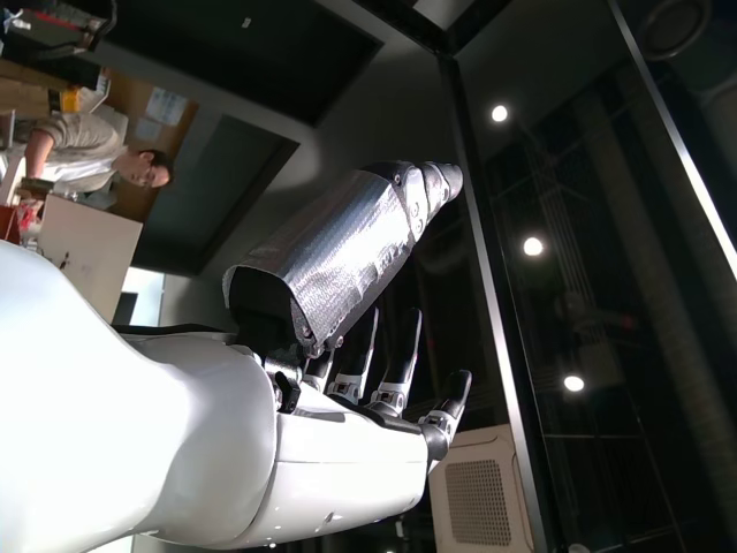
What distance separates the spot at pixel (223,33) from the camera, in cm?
I'd estimate 326.5 centimeters.

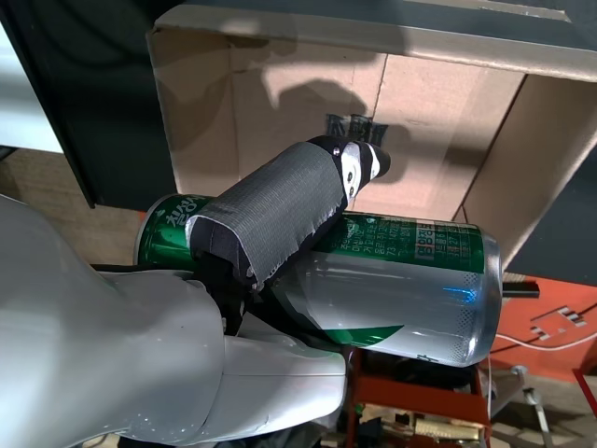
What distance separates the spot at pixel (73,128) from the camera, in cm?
I'd estimate 34.7 centimeters.

